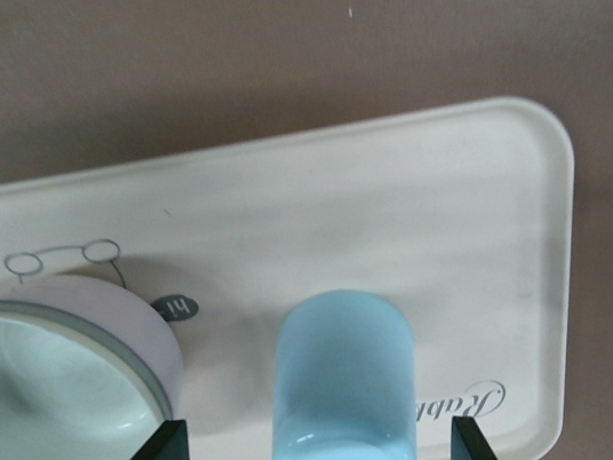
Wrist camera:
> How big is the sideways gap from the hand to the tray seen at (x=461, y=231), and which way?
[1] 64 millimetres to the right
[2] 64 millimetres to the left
[1] 64 millimetres to the right
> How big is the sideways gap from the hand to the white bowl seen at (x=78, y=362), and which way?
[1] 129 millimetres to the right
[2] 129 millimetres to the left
[2] 129 millimetres to the left
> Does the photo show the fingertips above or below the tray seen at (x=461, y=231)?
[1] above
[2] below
[2] below
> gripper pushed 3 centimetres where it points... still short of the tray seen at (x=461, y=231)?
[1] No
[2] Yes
[2] Yes
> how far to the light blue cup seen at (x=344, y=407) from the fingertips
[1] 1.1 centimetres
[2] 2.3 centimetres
[1] 1.1 centimetres
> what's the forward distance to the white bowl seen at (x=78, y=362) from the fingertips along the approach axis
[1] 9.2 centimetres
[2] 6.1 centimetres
[2] 6.1 centimetres
